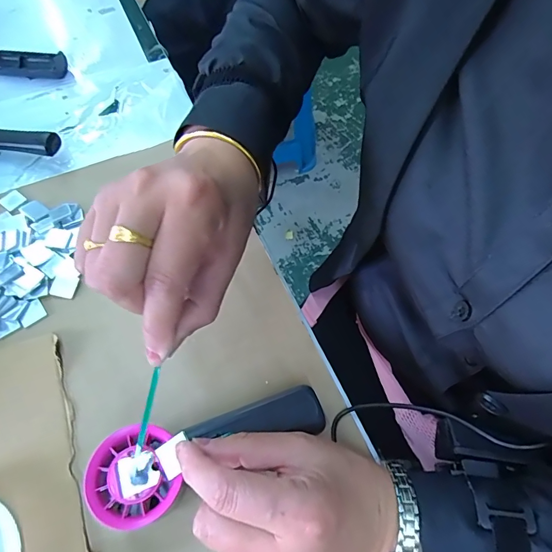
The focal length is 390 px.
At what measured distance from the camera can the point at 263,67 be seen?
0.936ft

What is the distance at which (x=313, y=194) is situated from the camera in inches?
52.25

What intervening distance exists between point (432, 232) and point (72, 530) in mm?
301

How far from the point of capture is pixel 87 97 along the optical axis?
482mm

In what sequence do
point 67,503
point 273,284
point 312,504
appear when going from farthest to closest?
point 273,284 > point 67,503 > point 312,504

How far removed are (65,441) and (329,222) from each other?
109.0cm

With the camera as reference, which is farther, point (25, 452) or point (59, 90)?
point (59, 90)

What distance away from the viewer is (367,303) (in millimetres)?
381

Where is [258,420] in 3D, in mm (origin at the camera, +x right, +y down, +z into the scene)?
(-12, 103, 282)

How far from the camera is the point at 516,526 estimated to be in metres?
0.232

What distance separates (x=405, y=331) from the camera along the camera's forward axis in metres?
0.326

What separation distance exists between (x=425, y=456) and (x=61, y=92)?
1.899ft

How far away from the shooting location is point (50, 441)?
0.973ft

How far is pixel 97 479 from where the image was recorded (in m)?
0.245

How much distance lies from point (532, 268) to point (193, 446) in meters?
0.204

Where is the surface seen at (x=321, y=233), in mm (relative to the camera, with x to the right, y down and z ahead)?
(148, -136, 1272)

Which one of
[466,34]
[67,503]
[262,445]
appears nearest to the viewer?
[466,34]

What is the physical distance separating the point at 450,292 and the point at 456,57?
0.118m

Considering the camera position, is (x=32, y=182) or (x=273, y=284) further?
(x=32, y=182)

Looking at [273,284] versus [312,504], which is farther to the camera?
[273,284]

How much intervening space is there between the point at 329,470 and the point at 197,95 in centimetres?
26.3

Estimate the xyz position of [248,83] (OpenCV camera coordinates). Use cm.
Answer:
(-1.9, -13.4, 27.2)

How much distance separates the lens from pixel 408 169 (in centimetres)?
21.0
